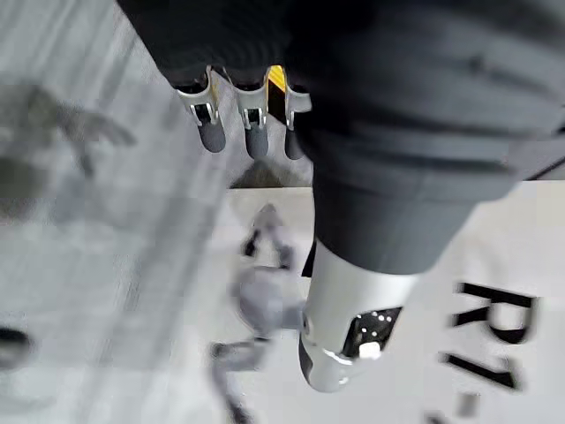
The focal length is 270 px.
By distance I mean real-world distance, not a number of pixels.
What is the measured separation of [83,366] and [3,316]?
0.152 m

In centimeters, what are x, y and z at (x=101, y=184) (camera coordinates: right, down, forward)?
(-33.6, -6.0, 47.7)

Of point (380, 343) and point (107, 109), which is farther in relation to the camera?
point (107, 109)

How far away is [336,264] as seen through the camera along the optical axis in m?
0.080

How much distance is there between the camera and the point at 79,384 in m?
0.468

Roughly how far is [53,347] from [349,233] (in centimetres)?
59.1

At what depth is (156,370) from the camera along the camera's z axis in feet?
1.820

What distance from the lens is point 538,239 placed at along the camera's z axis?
24.3 centimetres

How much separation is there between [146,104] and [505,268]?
614mm

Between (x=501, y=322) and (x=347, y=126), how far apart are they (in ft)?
0.935

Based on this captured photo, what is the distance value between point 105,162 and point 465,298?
581 mm

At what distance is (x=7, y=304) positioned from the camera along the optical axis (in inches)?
15.69

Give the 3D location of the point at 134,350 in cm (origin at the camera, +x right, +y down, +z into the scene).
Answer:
(-30.5, 26.2, 52.5)

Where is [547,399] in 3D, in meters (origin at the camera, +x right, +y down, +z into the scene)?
(0.207, 0.146, 0.205)

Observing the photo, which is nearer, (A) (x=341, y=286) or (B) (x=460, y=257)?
(A) (x=341, y=286)

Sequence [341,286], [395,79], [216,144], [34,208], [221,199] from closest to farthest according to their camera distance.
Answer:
[395,79] < [341,286] < [216,144] < [34,208] < [221,199]

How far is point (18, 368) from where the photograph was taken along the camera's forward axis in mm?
410

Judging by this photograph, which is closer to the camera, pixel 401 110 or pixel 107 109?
pixel 401 110

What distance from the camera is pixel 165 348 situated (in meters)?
0.566

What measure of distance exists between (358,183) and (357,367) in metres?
0.076

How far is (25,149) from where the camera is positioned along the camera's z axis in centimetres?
40.9

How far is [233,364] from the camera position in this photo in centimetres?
46.8

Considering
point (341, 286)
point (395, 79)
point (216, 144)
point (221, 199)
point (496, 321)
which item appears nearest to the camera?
point (395, 79)
